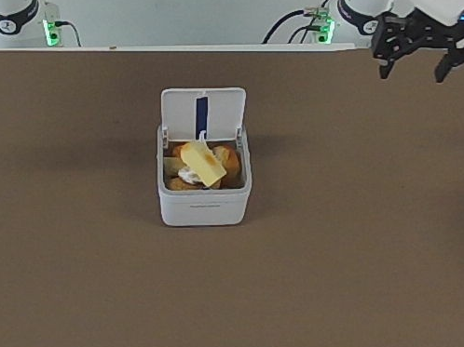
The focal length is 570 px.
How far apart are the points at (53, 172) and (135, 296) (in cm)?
28.9
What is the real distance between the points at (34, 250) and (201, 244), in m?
0.282
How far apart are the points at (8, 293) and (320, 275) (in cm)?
50.7
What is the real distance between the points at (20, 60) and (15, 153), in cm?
24.7
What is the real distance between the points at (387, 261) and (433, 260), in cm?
7.8
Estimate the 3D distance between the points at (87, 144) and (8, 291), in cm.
31.1
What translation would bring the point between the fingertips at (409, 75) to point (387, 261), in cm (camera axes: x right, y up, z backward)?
3.1, -28.7, -17.9
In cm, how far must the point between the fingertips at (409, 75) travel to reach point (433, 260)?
35.3
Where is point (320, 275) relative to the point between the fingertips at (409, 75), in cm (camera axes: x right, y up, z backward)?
-8.5, -30.7, -16.0
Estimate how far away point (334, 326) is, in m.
0.894
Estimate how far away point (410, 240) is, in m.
0.982
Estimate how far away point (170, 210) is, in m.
0.951
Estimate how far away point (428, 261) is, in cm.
95.9
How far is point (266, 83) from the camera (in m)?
1.197
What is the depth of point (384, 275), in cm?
94.5
